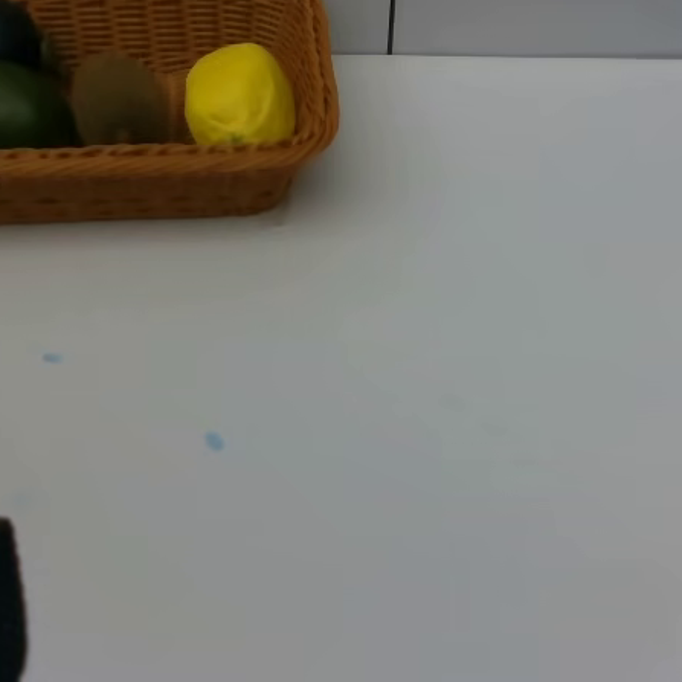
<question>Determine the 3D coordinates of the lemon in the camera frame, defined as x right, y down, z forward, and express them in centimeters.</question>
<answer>(-5.1, -11.6, 46.5)</answer>
